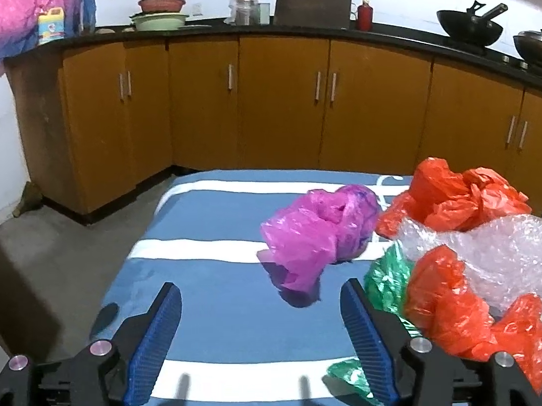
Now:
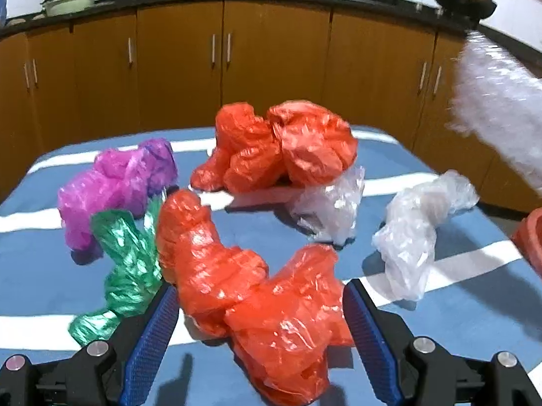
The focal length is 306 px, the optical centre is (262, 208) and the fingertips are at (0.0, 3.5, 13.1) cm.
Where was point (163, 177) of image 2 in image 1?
[370, 224]
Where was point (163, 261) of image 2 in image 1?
[418, 308]
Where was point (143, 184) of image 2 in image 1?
[358, 230]
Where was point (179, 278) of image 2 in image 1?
[441, 324]
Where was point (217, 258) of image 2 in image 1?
[472, 308]
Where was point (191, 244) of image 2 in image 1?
[456, 296]
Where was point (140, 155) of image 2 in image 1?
[357, 201]
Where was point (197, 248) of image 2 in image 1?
[461, 300]
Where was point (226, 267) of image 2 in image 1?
[476, 314]
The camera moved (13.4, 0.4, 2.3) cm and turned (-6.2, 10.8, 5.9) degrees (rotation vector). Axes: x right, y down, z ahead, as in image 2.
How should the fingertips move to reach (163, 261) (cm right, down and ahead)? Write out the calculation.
In image 1: (418, 308)
Lens distortion: too large to triangulate
Estimated depth ≈ 17.0 cm
Right of the camera ≈ -5.8 cm
Down from the camera ≈ 3.1 cm
From the fingertips = (right, down, depth) - fingertips = (-5.8, 3.1, 17.0) - (0.0, 3.5, 13.1) = (-5.8, -0.4, 3.9) cm
Between the fingers? no
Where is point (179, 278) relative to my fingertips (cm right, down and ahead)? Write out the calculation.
In image 1: (441, 324)
Lens distortion: too large to triangulate
Estimated depth ≈ 15.3 cm
Right of the camera ≈ -4.4 cm
Down from the camera ≈ 3.7 cm
From the fingertips = (right, down, depth) - fingertips = (-4.4, 3.7, 15.3) - (0.0, 3.5, 13.1) = (-4.4, 0.2, 2.2) cm
Between the fingers? no
